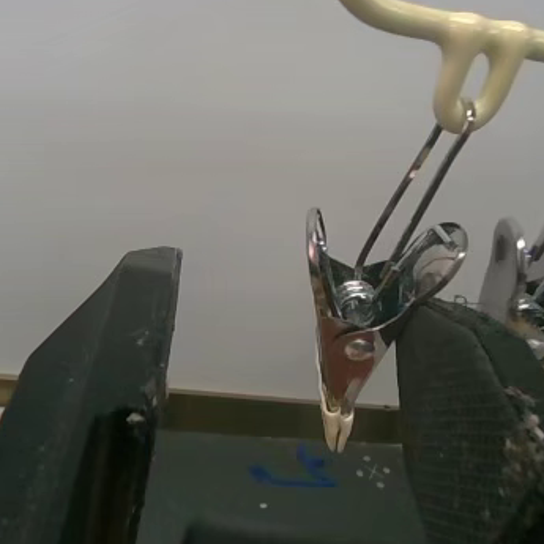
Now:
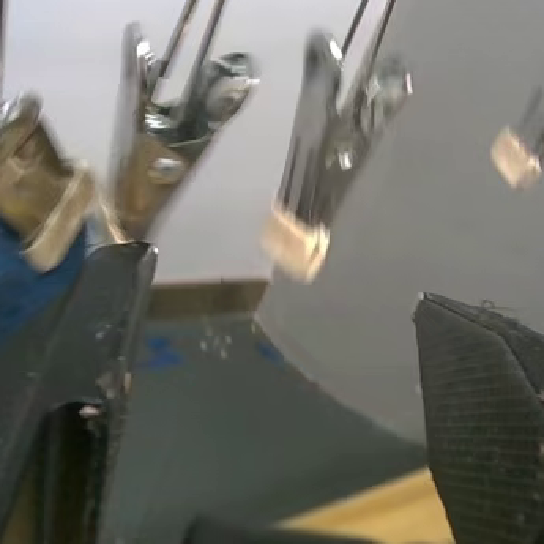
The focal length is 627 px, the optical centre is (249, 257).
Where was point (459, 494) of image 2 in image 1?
on the gripper
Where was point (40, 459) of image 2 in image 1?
on the gripper
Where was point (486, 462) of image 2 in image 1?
on the gripper
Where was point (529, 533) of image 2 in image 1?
on the gripper
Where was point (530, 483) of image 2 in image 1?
on the gripper
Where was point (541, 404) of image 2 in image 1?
on the gripper
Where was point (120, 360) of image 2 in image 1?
on the gripper
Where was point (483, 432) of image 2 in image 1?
on the gripper
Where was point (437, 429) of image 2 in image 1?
on the gripper
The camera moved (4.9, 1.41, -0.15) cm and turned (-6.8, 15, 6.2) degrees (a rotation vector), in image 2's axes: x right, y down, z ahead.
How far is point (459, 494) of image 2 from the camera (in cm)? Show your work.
Match in image 1: it moves with the camera, so can't triangulate
Depth: about 8.2 cm
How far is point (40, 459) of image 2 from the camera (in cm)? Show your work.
Match in image 1: it moves with the camera, so can't triangulate
Depth: about 6.4 cm
